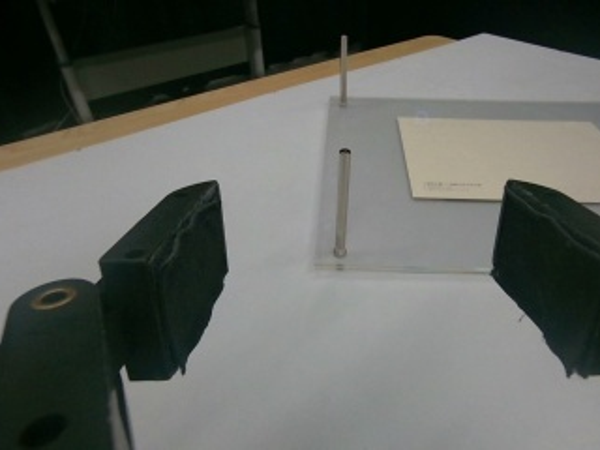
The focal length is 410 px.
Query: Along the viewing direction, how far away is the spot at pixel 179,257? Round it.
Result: 8 cm
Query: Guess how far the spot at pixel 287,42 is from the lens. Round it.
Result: 215 cm
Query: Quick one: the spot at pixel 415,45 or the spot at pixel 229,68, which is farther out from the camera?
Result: the spot at pixel 229,68
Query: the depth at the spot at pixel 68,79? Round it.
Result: 148 cm
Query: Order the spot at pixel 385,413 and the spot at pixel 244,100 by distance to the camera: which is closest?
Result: the spot at pixel 385,413
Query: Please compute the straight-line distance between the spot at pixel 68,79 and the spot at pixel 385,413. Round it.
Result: 166 cm
